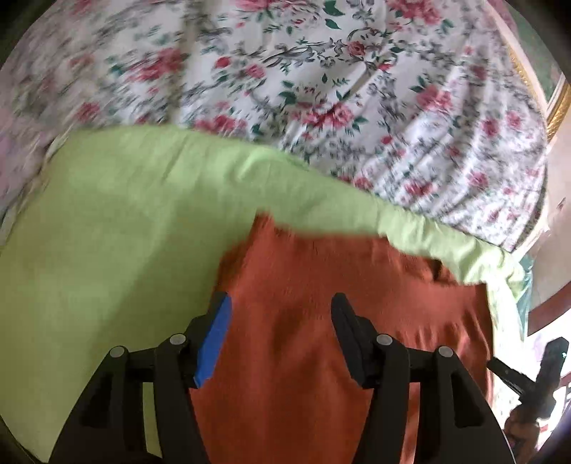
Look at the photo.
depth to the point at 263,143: 9 in
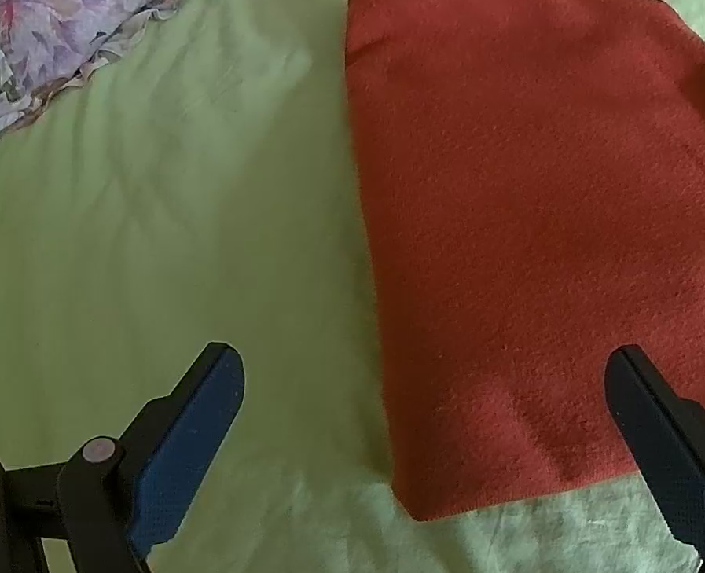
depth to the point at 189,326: 9 in
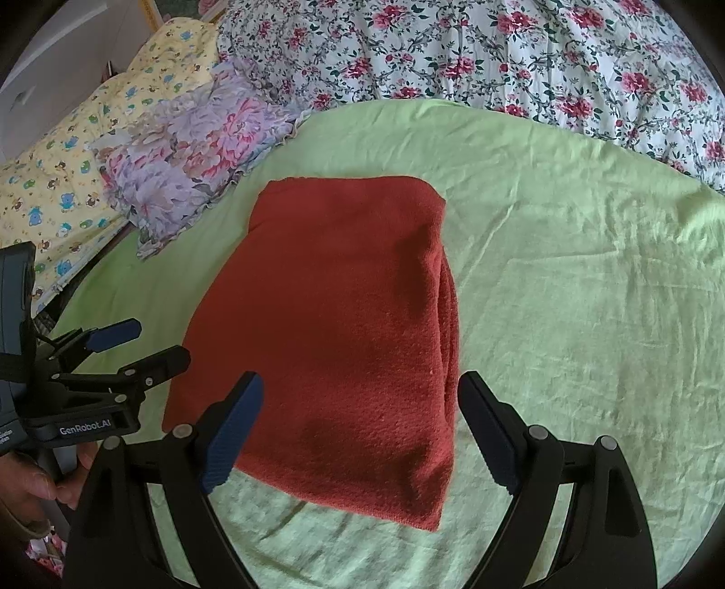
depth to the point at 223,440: 3 in
